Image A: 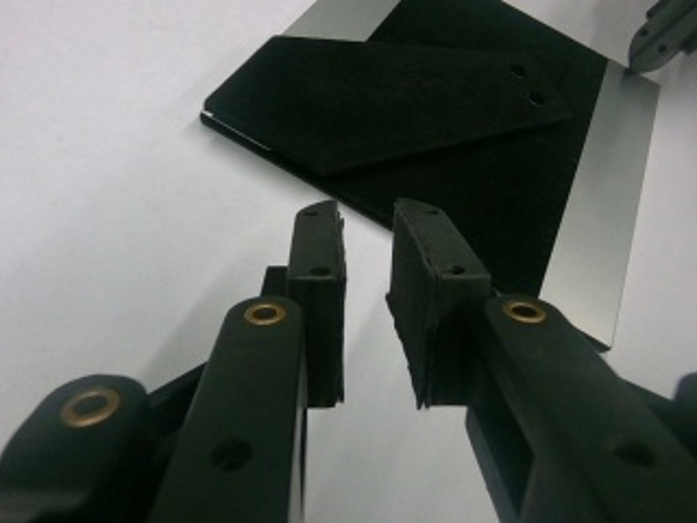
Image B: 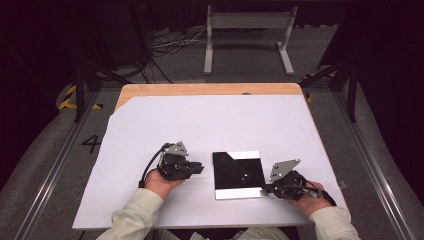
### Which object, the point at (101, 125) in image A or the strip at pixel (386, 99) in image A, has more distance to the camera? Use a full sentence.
Of the two, the point at (101, 125) in image A and the strip at pixel (386, 99) in image A, the farther is the strip at pixel (386, 99) in image A.

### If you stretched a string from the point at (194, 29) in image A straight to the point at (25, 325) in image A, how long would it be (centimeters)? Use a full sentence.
Taking depth into account, the point at (194, 29) in image A and the point at (25, 325) in image A are 12.8 centimeters apart.

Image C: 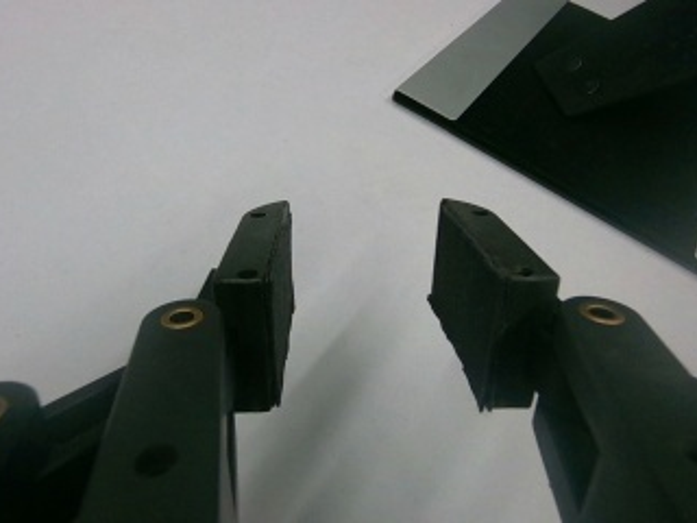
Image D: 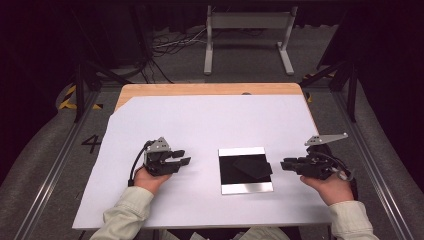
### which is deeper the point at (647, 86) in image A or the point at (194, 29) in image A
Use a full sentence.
For the point at (647, 86) in image A versus the point at (194, 29) in image A, the deeper object is the point at (647, 86) in image A.

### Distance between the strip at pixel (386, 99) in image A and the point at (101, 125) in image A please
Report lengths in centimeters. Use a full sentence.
Measured point to point, the strip at pixel (386, 99) in image A and the point at (101, 125) in image A are 10.3 centimeters apart.

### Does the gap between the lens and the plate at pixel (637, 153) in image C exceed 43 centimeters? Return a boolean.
False

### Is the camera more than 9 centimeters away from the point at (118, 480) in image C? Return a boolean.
False

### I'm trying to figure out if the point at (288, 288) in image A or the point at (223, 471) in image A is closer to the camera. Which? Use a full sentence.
Looking at the point at (288, 288) in image A and the point at (223, 471) in image A, the camera sits closer to the point at (223, 471) in image A.

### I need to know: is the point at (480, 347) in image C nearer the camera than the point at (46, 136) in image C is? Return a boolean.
True

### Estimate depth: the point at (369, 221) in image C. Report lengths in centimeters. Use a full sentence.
The point at (369, 221) in image C sits 16.2 centimeters from the camera.

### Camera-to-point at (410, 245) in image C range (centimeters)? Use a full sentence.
The range from the camera to the point at (410, 245) in image C is 16.0 centimeters.

